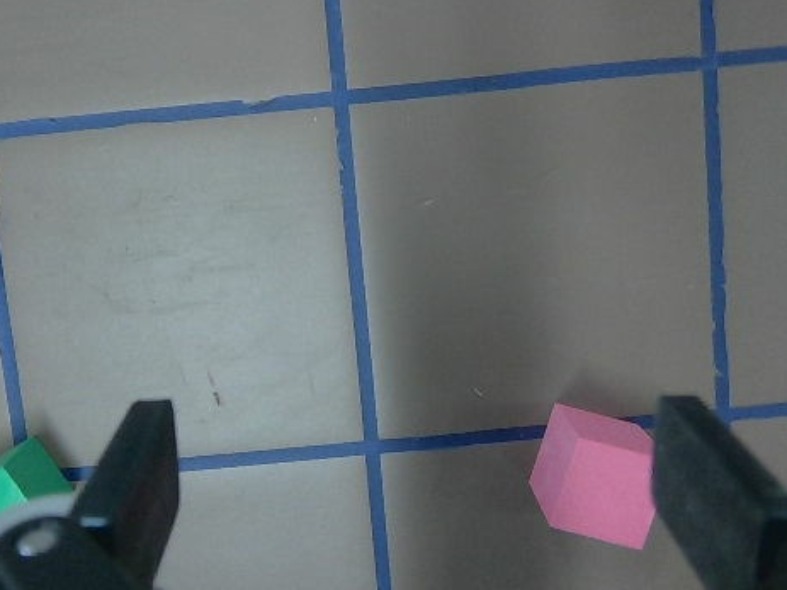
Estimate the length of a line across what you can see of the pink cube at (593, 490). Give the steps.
Real span ≈ 7.6 cm
Edges: (582, 535), (613, 418)
Span in the image = sqrt((613 - 582)^2 + (535 - 418)^2) = 121 px
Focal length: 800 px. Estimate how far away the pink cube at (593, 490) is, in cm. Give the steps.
Distance = focal length * real span / span in the image = 800 * 7.6 / 121 = 50.2 cm
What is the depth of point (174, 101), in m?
0.51
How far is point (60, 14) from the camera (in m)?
0.51
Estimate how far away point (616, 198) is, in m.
0.52
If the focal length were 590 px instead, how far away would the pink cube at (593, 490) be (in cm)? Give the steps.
Distance = focal length * real span / span in the image = 590 * 7.6 / 121 = 37.1 cm
